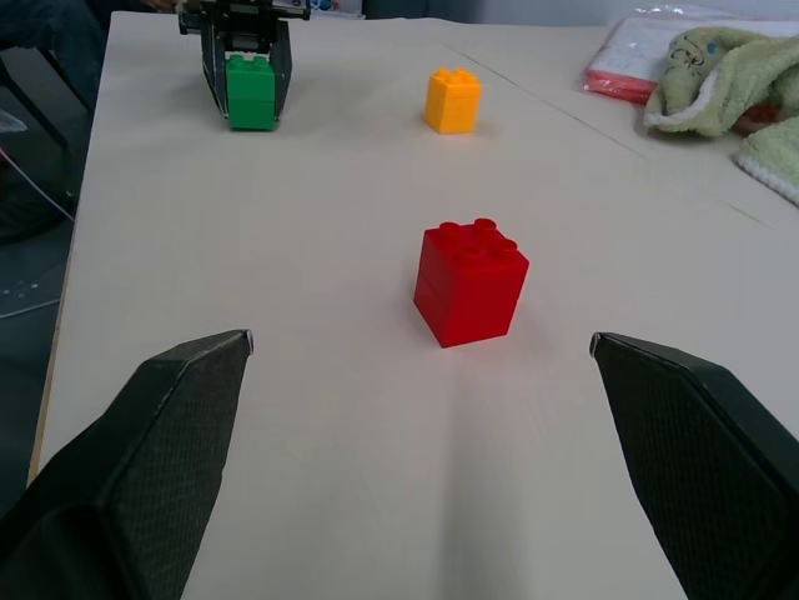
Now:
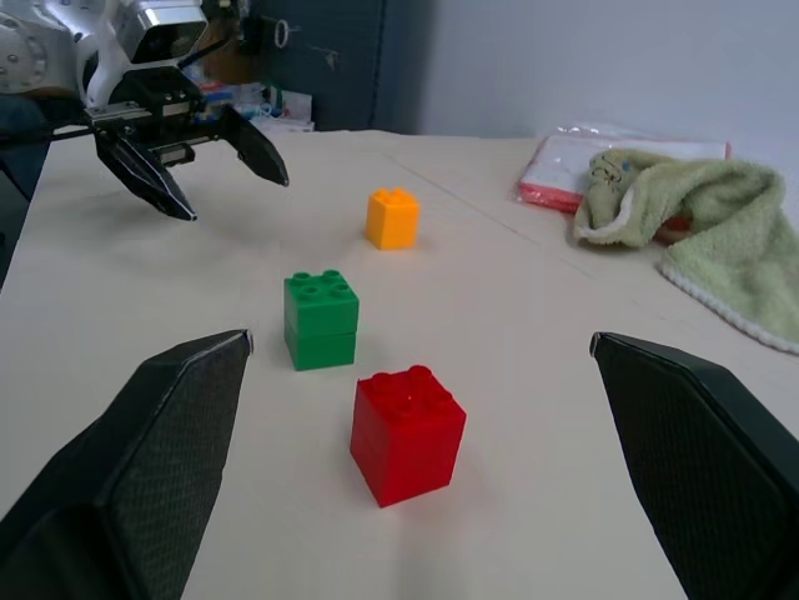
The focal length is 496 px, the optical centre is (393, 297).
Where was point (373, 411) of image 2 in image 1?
[440, 256]
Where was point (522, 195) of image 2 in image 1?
[589, 83]
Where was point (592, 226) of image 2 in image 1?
[665, 113]
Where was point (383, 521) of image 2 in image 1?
[444, 359]
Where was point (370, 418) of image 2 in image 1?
[435, 263]
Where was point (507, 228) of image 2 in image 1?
[571, 115]
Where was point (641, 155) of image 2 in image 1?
[730, 33]
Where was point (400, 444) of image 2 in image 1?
[464, 284]
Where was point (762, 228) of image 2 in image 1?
out of view
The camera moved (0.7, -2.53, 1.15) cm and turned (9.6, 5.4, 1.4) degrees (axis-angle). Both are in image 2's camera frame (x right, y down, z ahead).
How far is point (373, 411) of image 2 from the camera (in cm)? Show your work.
Same point in image 1: (440, 256)
Lens distortion: small
Without the rotation = (440, 256) rotated by (-9.6, -5.4, -1.4) degrees = (393, 339)
Shift in y = 339 - 411 = -72 px
Pixels from centre = 339 - 297 = 42 px
Depth = (focal length · move down - pixels from centre · move ahead) / shift = (496 · (-2.53) - 42 · 1.15) / (-72) = (-1254.88 - 48.3) / (-72) = -1303.18 / (-72) = 18.1 cm
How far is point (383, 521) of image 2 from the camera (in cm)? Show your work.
Same point in image 1: (444, 359)
Lens distortion: small
Without the rotation = (444, 359) rotated by (-9.6, -5.4, -1.4) degrees = (401, 445)
Shift in y = 445 - 521 = -76 px
Pixels from centre = 445 - 297 = 148 px
Depth = (focal length · move down - pixels from centre · move ahead) / shift = (496 · (-2.53) - 148 · 1.15) / (-76) = (-1254.88 - 170.2) / (-76) = -1425.08 / (-76) = 18.8 cm
